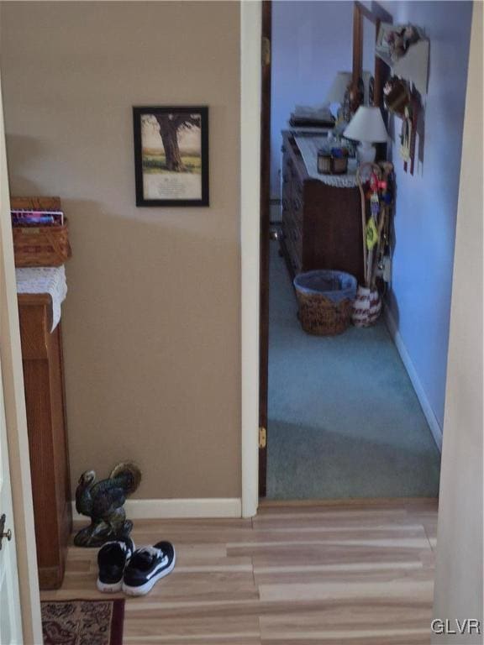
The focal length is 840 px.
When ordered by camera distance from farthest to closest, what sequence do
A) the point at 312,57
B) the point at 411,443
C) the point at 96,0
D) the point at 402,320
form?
the point at 312,57 > the point at 402,320 > the point at 411,443 > the point at 96,0

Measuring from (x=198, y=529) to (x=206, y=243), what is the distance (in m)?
1.11

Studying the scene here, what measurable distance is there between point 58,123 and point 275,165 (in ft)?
12.8

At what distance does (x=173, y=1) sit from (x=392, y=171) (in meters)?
2.41

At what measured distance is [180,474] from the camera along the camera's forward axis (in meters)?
3.28

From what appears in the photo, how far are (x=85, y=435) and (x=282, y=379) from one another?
1.49 metres

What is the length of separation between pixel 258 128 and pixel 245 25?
336mm

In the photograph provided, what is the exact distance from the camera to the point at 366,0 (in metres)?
5.46

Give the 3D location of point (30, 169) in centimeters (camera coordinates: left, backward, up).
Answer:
(73, -290, 53)

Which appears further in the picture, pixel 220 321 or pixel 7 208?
pixel 220 321

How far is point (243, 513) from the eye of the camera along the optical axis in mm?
3324

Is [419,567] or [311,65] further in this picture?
[311,65]

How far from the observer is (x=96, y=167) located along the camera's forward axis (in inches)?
115

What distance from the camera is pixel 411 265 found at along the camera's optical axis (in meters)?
4.41

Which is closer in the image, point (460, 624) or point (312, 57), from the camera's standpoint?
point (460, 624)

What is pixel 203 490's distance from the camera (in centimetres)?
331

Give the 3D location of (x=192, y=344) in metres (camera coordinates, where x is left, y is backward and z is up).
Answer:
(0.18, -3.12, -0.08)

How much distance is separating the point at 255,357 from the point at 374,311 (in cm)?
205

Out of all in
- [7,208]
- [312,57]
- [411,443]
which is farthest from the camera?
[312,57]

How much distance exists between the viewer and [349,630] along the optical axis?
2.73 meters

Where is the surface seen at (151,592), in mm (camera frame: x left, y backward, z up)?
(312, -2918, -933)

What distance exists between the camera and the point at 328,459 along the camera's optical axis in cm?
370

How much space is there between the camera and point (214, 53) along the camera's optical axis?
2.80 meters
